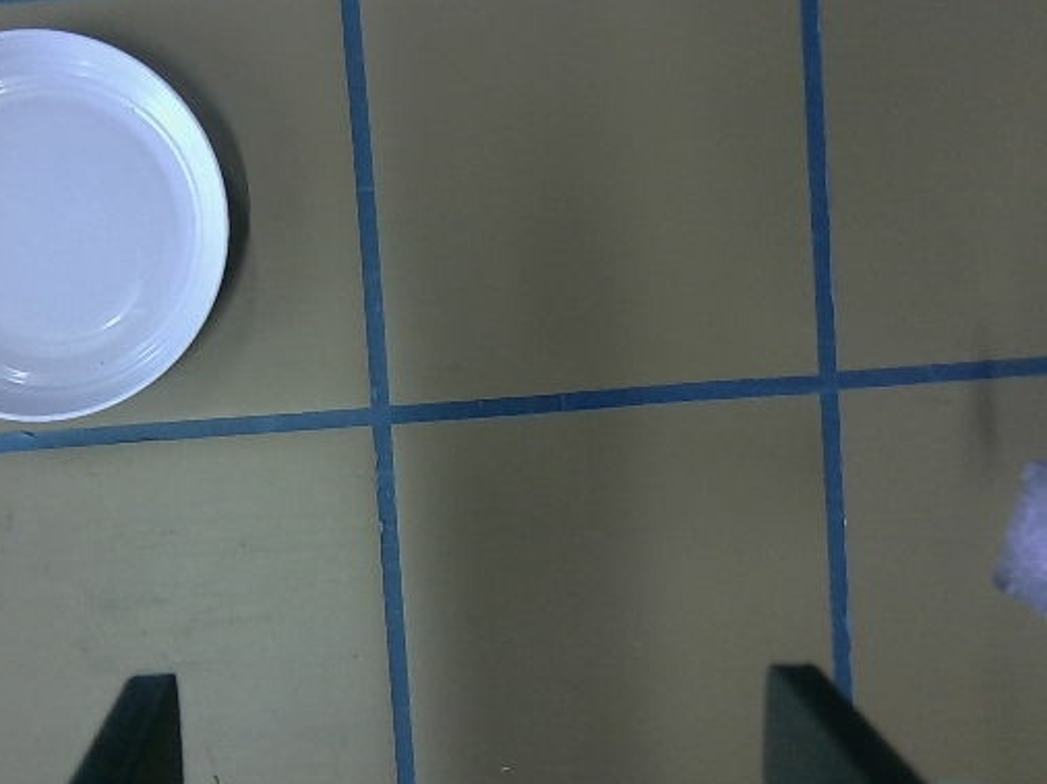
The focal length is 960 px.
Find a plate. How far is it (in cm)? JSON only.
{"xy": [34, 220], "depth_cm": 50.7}
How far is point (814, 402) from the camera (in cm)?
51.2
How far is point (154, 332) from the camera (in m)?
0.505
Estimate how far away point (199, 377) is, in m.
0.513
